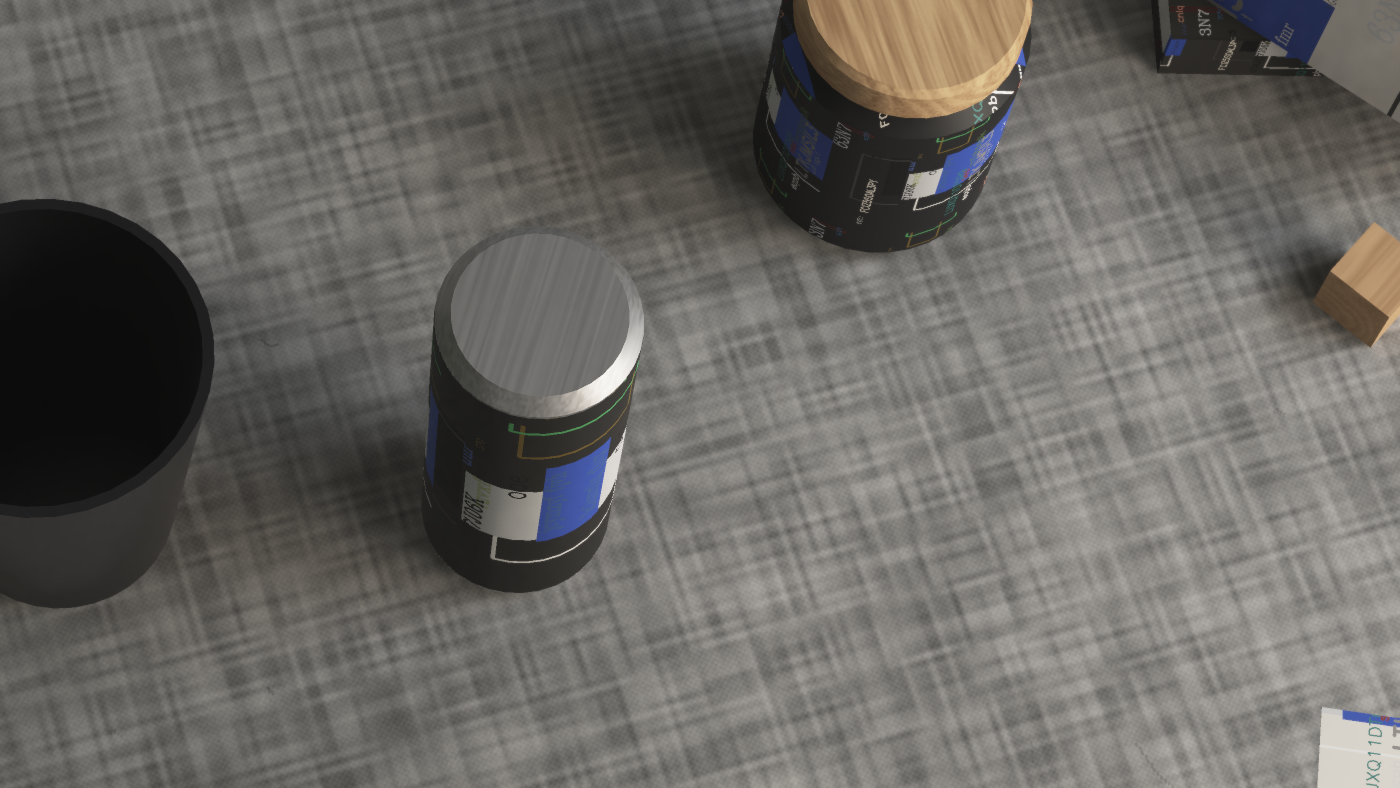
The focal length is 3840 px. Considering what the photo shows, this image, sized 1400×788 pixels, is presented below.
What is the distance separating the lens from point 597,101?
44.88 inches

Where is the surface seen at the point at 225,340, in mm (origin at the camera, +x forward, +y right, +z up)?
(1098, -136, 15)

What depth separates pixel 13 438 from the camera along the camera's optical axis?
107.6 cm

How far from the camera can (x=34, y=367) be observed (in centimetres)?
106.2

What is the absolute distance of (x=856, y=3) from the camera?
41.26 inches

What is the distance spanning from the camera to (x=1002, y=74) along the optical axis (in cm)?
104.9

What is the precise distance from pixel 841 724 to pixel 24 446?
241 millimetres

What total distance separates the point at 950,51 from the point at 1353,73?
0.150 m

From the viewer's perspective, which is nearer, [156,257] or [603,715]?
[156,257]

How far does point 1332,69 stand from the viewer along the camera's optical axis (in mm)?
1135

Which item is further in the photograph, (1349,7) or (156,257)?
(1349,7)

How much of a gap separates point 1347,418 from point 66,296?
1.220 ft

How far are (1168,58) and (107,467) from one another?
0.339m

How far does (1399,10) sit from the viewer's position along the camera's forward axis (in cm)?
109.1

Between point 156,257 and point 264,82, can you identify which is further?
point 264,82

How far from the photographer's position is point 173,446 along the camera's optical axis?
0.974 meters

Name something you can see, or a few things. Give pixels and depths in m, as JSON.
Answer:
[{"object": "block", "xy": [1365, 286], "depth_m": 1.114}]

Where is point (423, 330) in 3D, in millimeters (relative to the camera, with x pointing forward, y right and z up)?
(1105, -80, 18)
